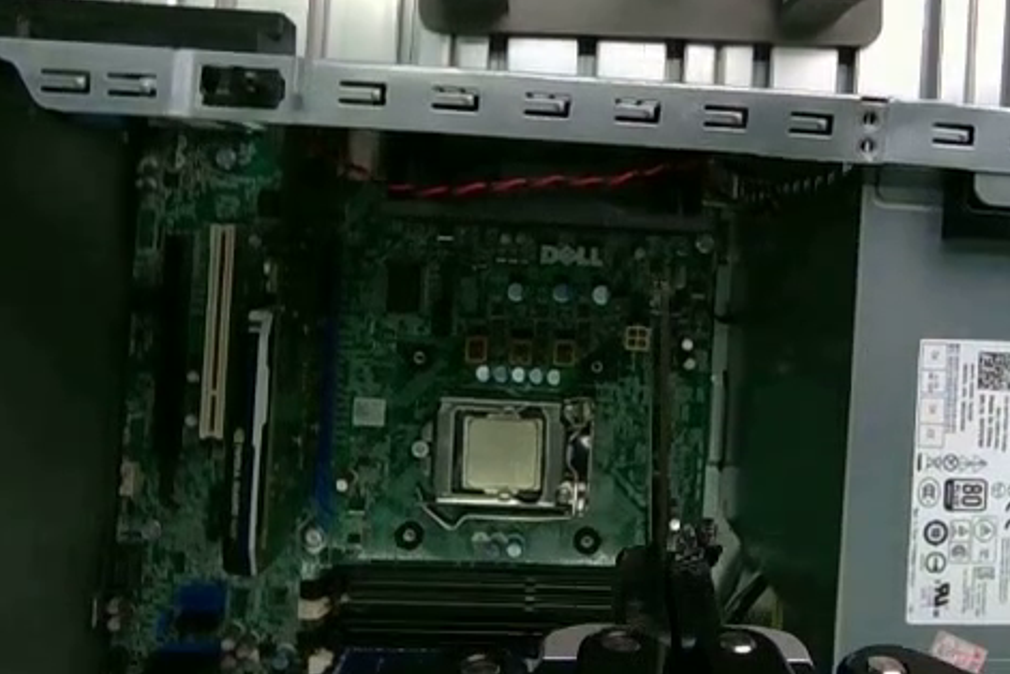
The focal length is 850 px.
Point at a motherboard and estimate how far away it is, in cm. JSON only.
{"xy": [393, 391], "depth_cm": 35.6}
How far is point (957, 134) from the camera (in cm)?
21.7
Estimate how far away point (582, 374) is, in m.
0.36
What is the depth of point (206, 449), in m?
0.35
